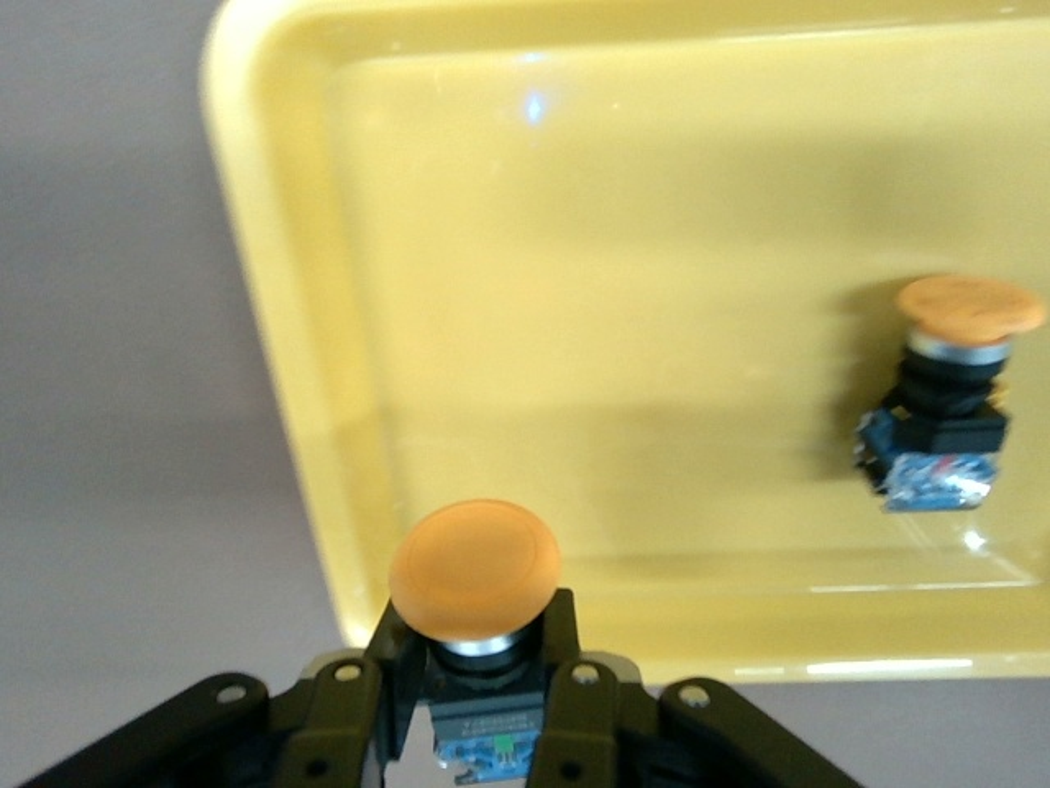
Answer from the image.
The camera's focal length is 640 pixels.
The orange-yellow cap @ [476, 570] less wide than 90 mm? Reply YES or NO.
YES.
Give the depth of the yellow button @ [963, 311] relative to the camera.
193 mm.
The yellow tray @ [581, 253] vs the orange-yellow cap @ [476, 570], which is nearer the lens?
The orange-yellow cap.
